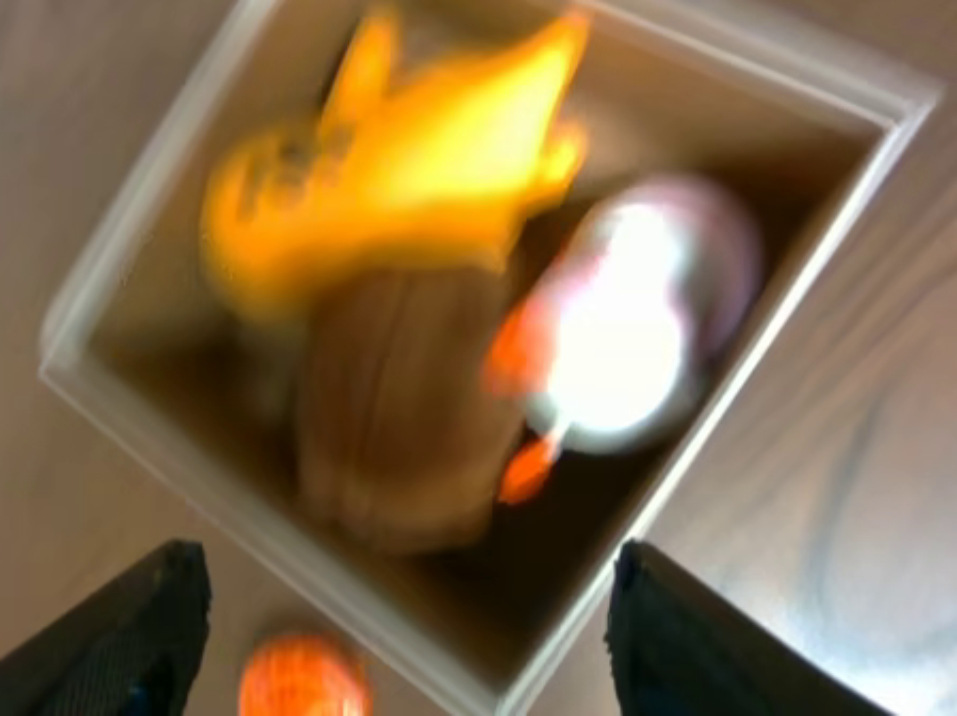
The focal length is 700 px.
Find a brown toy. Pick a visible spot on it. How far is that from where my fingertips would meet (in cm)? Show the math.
Where the fingertips would meet: at (387, 578), depth ~ 9.5 cm
Brown toy: at (406, 431), depth ~ 21.2 cm
Ahead = object depth - fingertip depth = 21.2 - 9.5 = 11.7 cm
Right of the fingertips ~ 0.4 cm
Down from the fingertips ~ -0.4 cm
Total distance = sqrt(ahead**2 + right**2 + down**2) = sqrt(11.7**2 + 0.4**2 + (-0.4)**2) = 11.7 cm
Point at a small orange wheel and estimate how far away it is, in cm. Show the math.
Position in the image: (301, 680)
Edge pixels: (244, 675), (363, 675)
Size in the image = 363 - 244 = 119 px
Real size ~ 4.9 cm
Distance from the camera = focal length * real size / size in the image = 700 * 4.9 / 119 = 28.8 cm
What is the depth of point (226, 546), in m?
0.315
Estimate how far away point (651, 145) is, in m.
0.276
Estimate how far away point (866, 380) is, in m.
0.247
